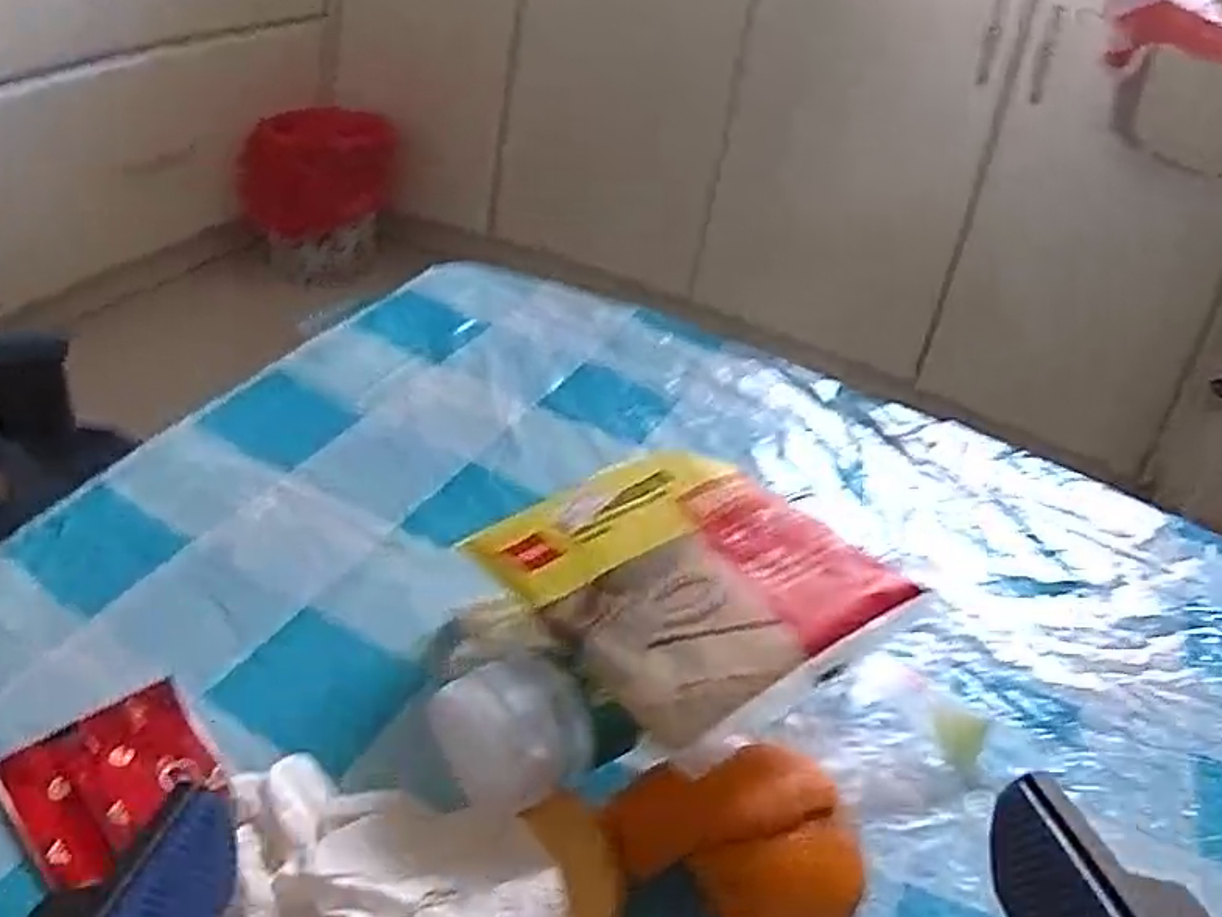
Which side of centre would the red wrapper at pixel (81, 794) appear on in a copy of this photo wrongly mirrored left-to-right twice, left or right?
Left
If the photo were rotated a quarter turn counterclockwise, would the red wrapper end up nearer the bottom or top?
Bottom
